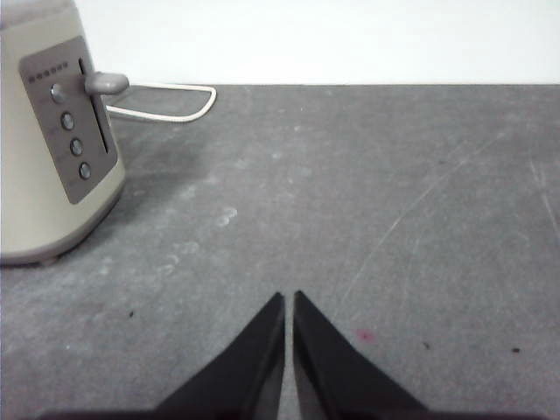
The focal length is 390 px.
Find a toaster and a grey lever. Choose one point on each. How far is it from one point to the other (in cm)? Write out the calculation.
Toaster: pixel (63, 168), depth: about 29.6 cm
Grey lever: pixel (100, 83), depth: about 30.9 cm
Gap in the image plane: about 7.1 cm
Depth gap = 30.9 - 29.6 = 1.3 cm
Total distance = sqrt(gap in the image plane^2 + depth gap^2) = sqrt(7.1^2 + 1.3^2) = 7.2 cm
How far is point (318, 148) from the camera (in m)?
0.486
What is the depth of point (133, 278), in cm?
30.3
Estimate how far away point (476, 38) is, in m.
0.628
